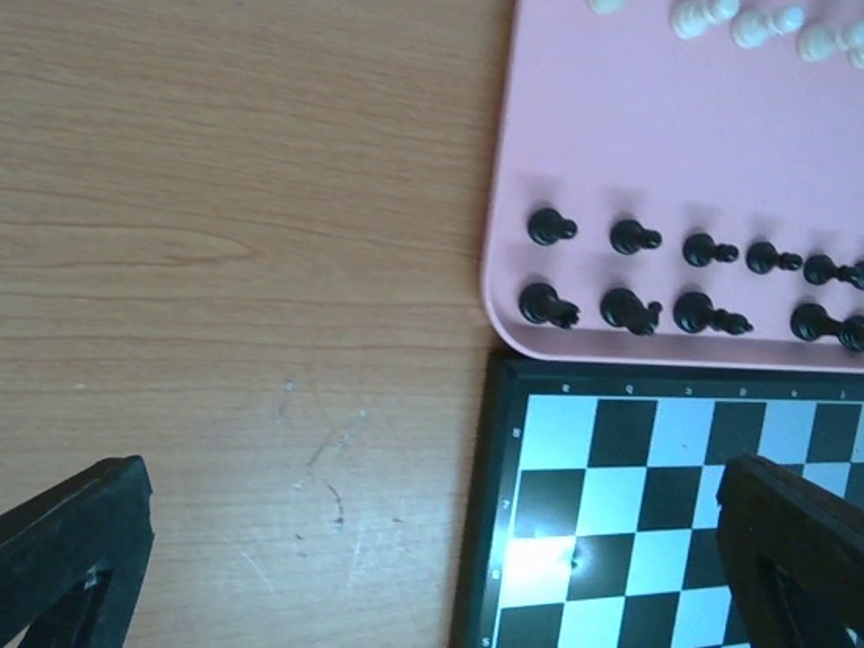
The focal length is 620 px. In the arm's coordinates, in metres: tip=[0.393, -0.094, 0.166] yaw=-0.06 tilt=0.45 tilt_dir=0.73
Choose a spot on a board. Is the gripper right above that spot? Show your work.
Board: at (595, 513)
Where the gripper would land: (309, 317)
Gap right in the picture ≈ 0.121 m
Gap up in the picture ≈ -0.093 m
Picture right, in the arm's axes = (cos(yaw), sin(yaw)) = (cos(-0.06), sin(-0.06)) = (0.998, -0.060)
Picture up, in the arm's axes = (-sin(yaw), cos(yaw)) = (0.060, 0.998)
Move = gap right * picture right + gap up * picture up = 0.121 * (0.998, -0.060) + (-0.093) * (0.060, 0.998) = (0.115, -0.100) m
Goal = tip + move = (0.393, -0.094) + (0.115, -0.100) = (0.508, -0.194) m
Distance to move = sqrt(0.115^2 + (-0.100)^2) = 0.152 m
Lined up (within 0.02 m)? 0.152 >= 0.02, so no
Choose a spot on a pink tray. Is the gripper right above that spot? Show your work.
Pink tray: at (745, 145)
Where the gripper would land: (309, 317)
Gap right in the picture ≈ 0.201 m
Gap up in the picture ≈ 0.070 m
Picture right, in the arm's axes = (cos(yaw), sin(yaw)) = (cos(-0.06), sin(-0.06)) = (0.998, -0.060)
Picture up, in the arm's axes = (-sin(yaw), cos(yaw)) = (0.060, 0.998)
Move = gap right * picture right + gap up * picture up = 0.201 * (0.998, -0.060) + 0.070 * (0.060, 0.998) = (0.205, 0.058) m
Goal = tip + move = (0.393, -0.094) + (0.205, 0.058) = (0.598, -0.036) m
Distance to move = sqrt(0.205^2 + 0.058^2) = 0.213 m
Lined up (within 0.02 m)? 0.213 >= 0.02, so no
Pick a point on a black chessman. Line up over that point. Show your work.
Black chessman: at (696, 313)
Where the gripper would land: (309, 317)
Gap right in the picture ≈ 0.172 m
Gap up in the picture ≈ -0.007 m
Picture right, in the arm's axes = (cos(yaw), sin(yaw)) = (cos(-0.06), sin(-0.06)) = (0.998, -0.060)
Picture up, in the arm's axes = (-sin(yaw), cos(yaw)) = (0.060, 0.998)
Move = gap right * picture right + gap up * picture up = 0.172 * (0.998, -0.060) + (-0.007) * (0.060, 0.998) = (0.171, -0.017) m
Goal = tip + move = (0.393, -0.094) + (0.171, -0.017) = (0.564, -0.111) m
Distance to move = sqrt(0.171^2 + (-0.017)^2) = 0.172 m
Lined up already (within 0.02 m)? 0.172 >= 0.02, so no
